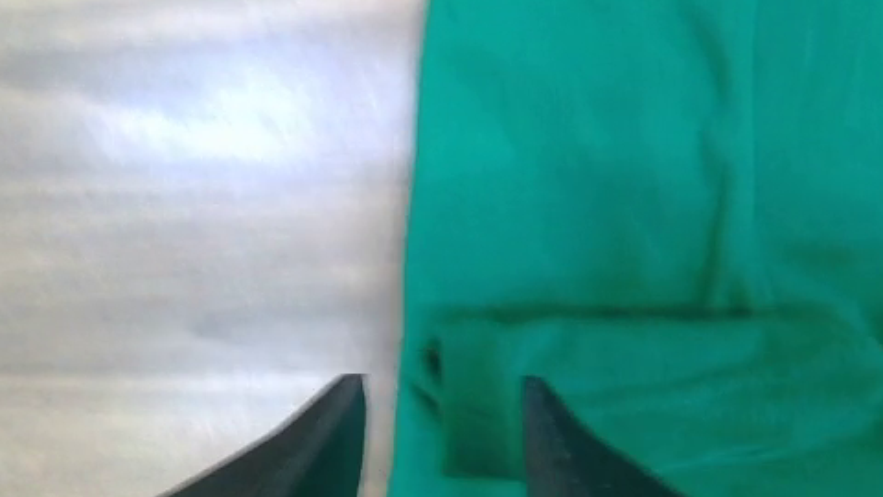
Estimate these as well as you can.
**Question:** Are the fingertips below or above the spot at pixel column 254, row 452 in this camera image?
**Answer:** above

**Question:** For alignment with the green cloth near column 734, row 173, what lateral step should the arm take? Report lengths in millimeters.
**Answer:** 76 right

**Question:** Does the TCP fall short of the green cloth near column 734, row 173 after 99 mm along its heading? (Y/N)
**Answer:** N

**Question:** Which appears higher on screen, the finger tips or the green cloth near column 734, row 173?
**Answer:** the green cloth near column 734, row 173

